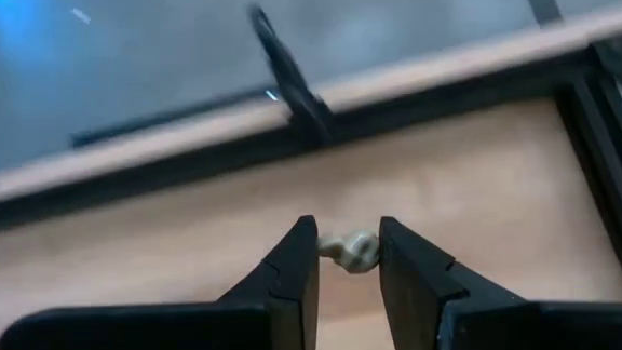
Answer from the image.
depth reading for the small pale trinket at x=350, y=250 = 10.2 centimetres
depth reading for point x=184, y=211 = 22.6 centimetres
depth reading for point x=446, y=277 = 6.7 centimetres
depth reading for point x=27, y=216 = 23.7 centimetres
